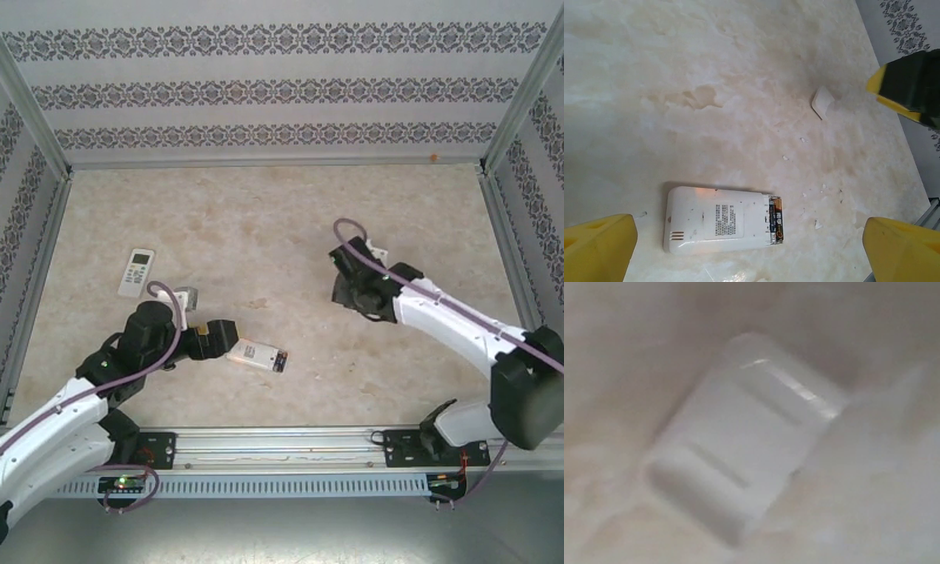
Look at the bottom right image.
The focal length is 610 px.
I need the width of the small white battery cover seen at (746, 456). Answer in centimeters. It's about 3.7 cm across.
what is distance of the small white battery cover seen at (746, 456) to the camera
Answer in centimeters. The depth is 17.8 cm.
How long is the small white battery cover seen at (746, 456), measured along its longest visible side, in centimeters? It's 5.5 cm long.
